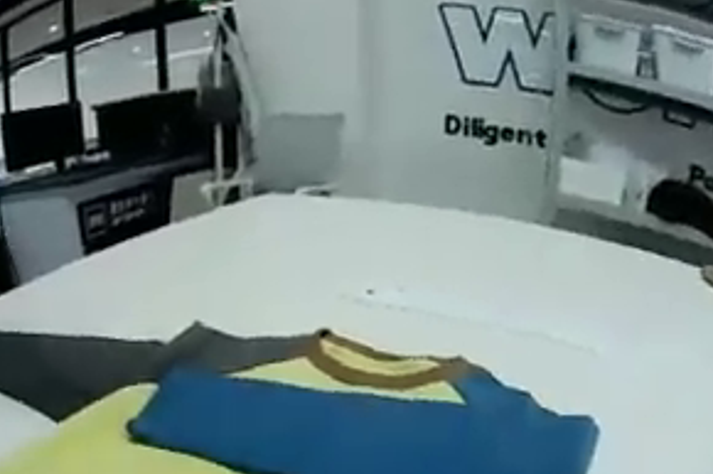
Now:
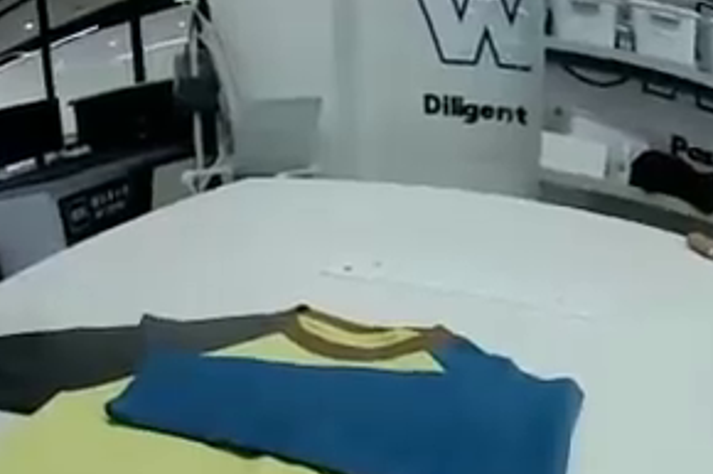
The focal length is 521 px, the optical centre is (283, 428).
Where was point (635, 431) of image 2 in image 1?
[648, 468]
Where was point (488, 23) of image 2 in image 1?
[511, 45]
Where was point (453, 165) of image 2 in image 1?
[472, 187]
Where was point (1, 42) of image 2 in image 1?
[25, 43]
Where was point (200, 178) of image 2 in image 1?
[219, 190]
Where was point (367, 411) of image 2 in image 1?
[386, 440]
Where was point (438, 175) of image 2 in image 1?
[457, 197]
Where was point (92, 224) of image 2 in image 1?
[109, 231]
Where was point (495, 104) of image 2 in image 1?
[515, 127]
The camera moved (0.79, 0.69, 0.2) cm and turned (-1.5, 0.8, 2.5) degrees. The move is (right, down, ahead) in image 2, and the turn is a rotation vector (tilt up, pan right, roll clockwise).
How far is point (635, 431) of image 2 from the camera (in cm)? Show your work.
Same point in image 1: (648, 468)
Lens distortion: too large to triangulate
Depth ~ 29.1 cm
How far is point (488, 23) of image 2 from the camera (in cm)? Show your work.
Same point in image 1: (511, 45)
Lens distortion: too large to triangulate
Depth ~ 178.4 cm
